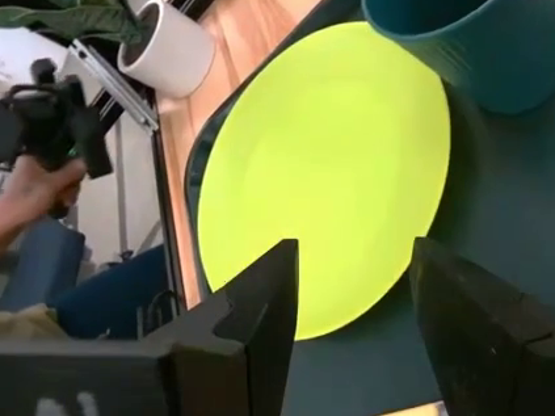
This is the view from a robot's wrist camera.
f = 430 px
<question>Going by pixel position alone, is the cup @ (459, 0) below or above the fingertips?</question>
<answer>above</answer>
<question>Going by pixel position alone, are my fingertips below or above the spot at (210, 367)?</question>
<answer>above</answer>
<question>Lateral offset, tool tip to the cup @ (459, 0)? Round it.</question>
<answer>right 7 cm</answer>
